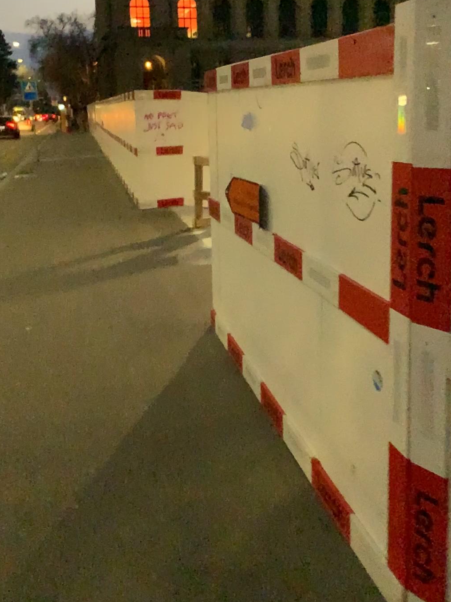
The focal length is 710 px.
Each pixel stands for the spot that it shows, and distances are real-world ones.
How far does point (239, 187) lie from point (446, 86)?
102 inches

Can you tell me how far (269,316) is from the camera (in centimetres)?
415

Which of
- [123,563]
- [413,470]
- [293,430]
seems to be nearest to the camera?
[413,470]

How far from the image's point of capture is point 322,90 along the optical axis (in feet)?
9.81

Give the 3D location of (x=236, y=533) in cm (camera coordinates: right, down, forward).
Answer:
(5, 101, 318)

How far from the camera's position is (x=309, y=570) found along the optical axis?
291cm

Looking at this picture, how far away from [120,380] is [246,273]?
1144 millimetres

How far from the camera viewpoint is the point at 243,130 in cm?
438

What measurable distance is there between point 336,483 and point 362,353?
2.29ft

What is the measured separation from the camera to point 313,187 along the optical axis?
322cm

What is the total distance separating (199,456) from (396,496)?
1528 millimetres

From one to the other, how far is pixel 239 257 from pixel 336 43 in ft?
7.26

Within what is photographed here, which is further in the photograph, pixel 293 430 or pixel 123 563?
pixel 293 430

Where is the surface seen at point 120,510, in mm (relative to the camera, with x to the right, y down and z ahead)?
(-487, 965, 3390)

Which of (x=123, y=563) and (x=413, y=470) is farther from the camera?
(x=123, y=563)

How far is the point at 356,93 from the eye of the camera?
2.63m

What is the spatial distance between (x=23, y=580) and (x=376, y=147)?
7.15 feet

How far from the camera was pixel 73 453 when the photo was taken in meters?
3.94

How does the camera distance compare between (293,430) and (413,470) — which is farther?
(293,430)

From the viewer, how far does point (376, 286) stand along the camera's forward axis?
2638mm

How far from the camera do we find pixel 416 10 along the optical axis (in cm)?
205

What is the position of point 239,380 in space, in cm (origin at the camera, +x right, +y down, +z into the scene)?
(10, 53, 481)

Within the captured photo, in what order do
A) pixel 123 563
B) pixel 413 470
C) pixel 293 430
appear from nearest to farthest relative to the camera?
pixel 413 470, pixel 123 563, pixel 293 430
